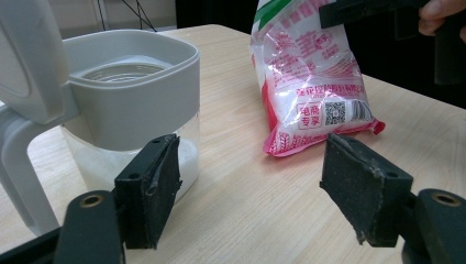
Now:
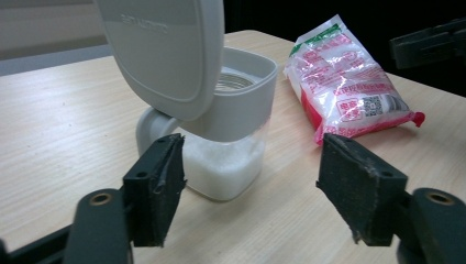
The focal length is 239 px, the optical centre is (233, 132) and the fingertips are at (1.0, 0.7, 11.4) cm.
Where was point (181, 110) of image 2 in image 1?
[30, 108]
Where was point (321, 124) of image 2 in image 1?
[275, 128]
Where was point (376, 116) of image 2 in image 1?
[336, 124]
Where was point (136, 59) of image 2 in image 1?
out of view
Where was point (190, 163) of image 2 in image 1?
[92, 177]
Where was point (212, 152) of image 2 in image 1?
[111, 163]
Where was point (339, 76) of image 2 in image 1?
[307, 71]
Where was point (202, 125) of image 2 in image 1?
[89, 130]
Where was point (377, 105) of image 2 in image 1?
[341, 112]
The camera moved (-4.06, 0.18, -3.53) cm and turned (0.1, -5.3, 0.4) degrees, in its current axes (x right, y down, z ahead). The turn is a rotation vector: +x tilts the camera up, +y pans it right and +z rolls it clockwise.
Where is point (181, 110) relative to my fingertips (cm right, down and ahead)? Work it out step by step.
In image 1: (30, 108)
Lens distortion: small
With the camera's turn undone = (30, 108) rotated by (-0.1, 5.3, -0.4) degrees = (65, 111)
Shift in x = 65 - 181 = -116 px
Pixels from centre = 65 - 233 = -168 px
Depth = (focal length × move right - pixels from centre × move ahead) / shift = (239 × (-4.06) - (-168) × (-3.53)) / (-116) = (-970.34 - 593.04) / (-116) = -1563.38 / (-116) = 13.5 cm
Right of the camera = (x - centre x) × depth / focal length = (181 - 233) × 13.5 / 239 = -2.9 cm
Down from the camera = (y - centre y) × depth / focal length = (110 - 132) × 13.5 / 239 = -1.2 cm
Offset = (right, down, depth) - fingertips = (-2.9, -1.2, 13.5) - (1.0, 0.7, 11.4) = (-3.9, -1.9, 2.1) cm
Is that point where the fingertips would close? no
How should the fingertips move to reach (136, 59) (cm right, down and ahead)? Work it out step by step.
In image 1: out of view, so can't triangulate
Estimated depth ≈ 12.8 cm
Right of the camera = (x - centre x) × depth / focal length = (136 - 233) × 12.8 / 239 = -5.2 cm
Down from the camera = (y - centre y) × depth / focal length = (59 - 132) × 12.8 / 239 = -3.9 cm
Offset = (right, down, depth) - fingertips = (-5.2, -3.9, 12.8) - (1.0, 0.7, 11.4) = (-6.2, -4.6, 1.4) cm
Is that point where the fingertips would close? no
